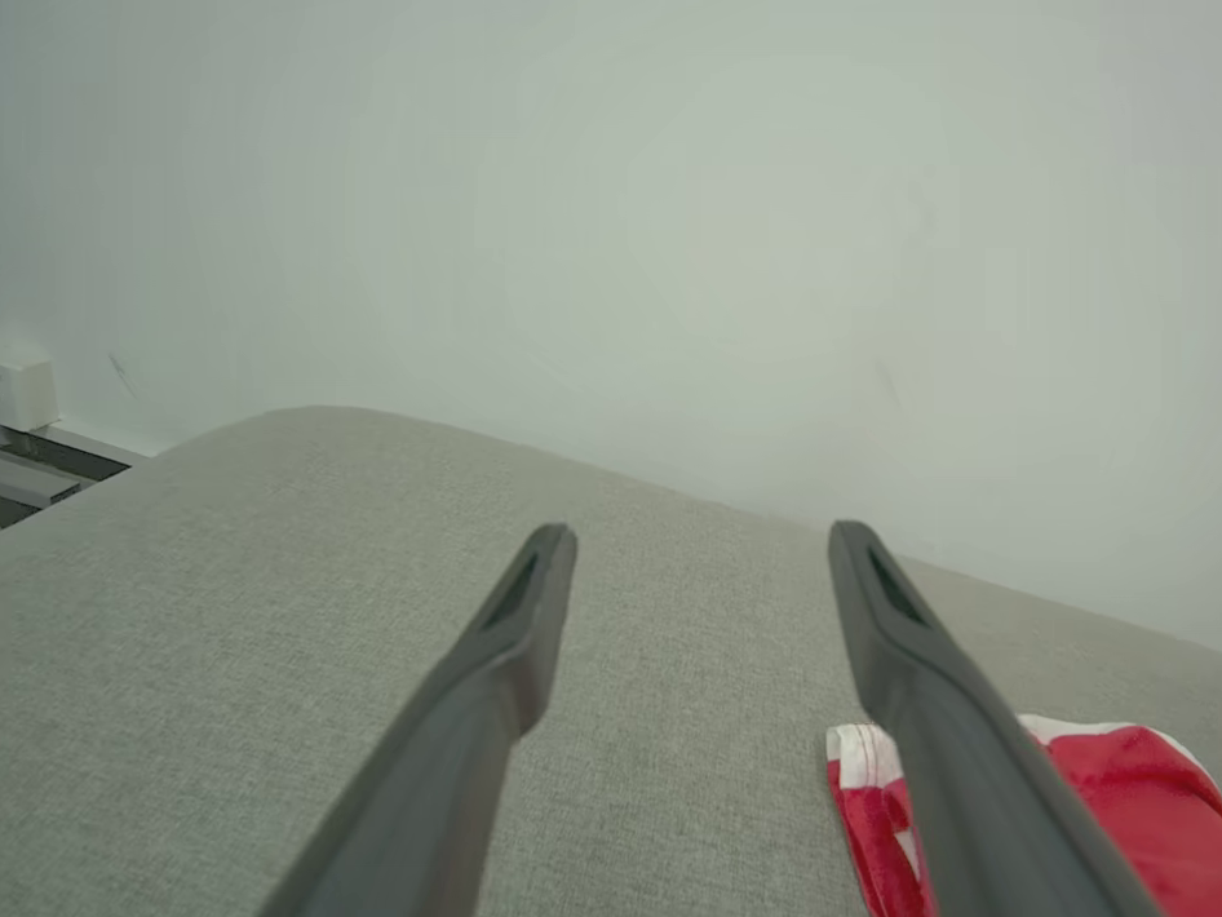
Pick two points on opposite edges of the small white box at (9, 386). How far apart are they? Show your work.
Actual size ≈ 9.9 cm
Endpoints: (3, 345), (15, 427)
Size in pixels = √((15 − 3)² + (427 − 345)²) = 83 px
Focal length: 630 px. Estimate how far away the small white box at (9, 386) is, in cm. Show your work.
Distance = focal length × actual size / size in pixels = 630 × 9.9 / 83 = 75.1 cm
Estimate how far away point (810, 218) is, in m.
0.602
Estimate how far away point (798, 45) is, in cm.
54.6
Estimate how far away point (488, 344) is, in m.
0.684
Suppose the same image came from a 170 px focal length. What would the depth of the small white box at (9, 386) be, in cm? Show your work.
Distance = focal length × actual size / size in pixels = 170 × 9.9 / 83 = 20.3 cm
